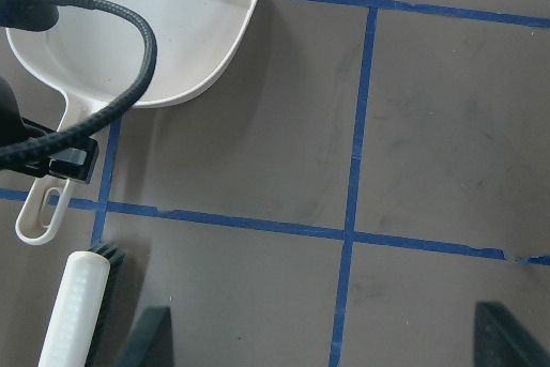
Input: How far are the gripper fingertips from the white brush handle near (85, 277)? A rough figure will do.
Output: Around 13 inches
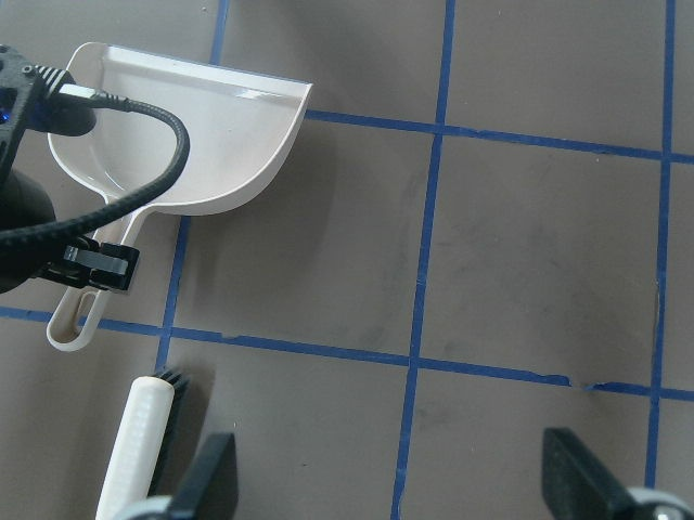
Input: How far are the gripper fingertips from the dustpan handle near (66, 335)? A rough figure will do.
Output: Around 13 inches
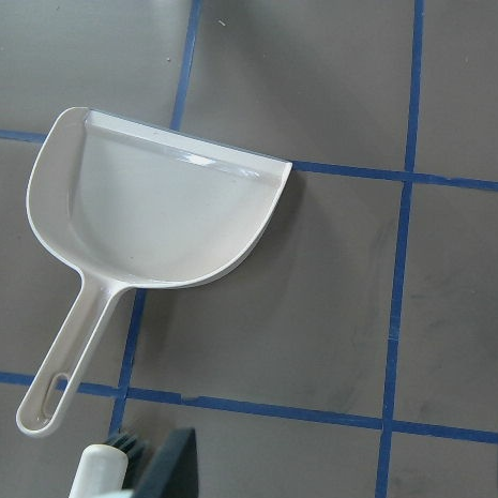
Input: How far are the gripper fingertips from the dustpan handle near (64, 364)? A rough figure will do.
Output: Around 13 inches
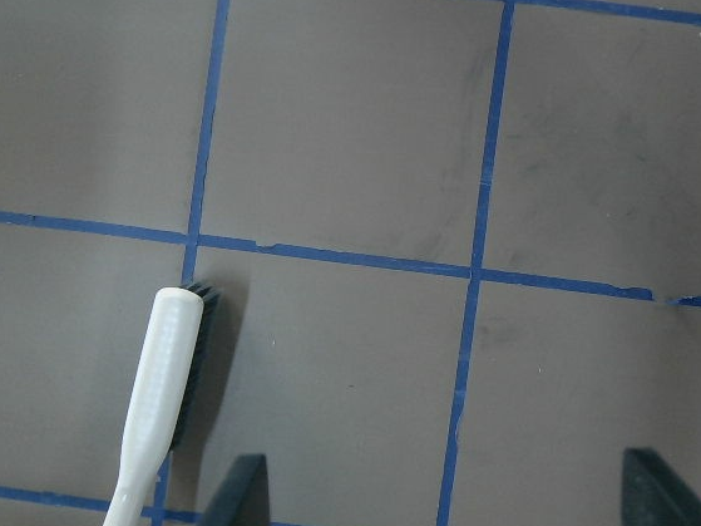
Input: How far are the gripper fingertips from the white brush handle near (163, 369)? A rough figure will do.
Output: Around 14 inches
